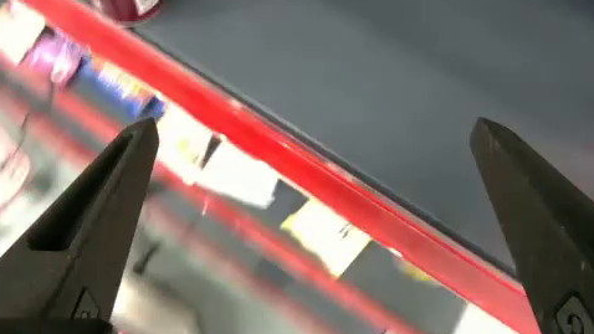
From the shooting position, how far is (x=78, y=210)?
0.085 metres

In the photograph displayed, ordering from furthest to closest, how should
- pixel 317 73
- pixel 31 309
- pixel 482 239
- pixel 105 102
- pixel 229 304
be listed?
pixel 229 304, pixel 105 102, pixel 317 73, pixel 482 239, pixel 31 309

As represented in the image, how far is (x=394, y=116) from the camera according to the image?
1.185ft

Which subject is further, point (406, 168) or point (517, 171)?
point (406, 168)

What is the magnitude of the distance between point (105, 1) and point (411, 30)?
285 millimetres

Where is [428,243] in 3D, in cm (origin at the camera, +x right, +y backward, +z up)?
(10.3, -33.1, -6.1)

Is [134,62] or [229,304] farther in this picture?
[229,304]

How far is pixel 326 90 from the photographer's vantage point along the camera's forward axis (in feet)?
1.192

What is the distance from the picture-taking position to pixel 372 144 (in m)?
0.347

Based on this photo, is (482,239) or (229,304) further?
(229,304)

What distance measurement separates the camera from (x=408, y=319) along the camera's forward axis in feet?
2.417

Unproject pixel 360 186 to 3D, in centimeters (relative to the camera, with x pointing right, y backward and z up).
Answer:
(5.1, -33.5, -1.6)

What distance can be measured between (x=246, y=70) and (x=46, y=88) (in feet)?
2.095

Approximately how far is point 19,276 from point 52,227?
0.013 m

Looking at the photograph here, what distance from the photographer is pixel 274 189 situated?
0.773 m

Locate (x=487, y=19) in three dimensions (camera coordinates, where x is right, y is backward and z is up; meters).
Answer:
(0.196, -0.421, 0.153)

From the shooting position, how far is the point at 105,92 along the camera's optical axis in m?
0.791

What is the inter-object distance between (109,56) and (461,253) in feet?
1.196

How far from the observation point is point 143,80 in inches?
15.18

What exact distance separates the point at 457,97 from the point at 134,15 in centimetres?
30.1

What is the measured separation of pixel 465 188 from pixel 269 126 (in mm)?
170

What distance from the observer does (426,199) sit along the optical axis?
1.093ft

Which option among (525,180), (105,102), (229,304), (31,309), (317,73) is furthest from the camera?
(229,304)
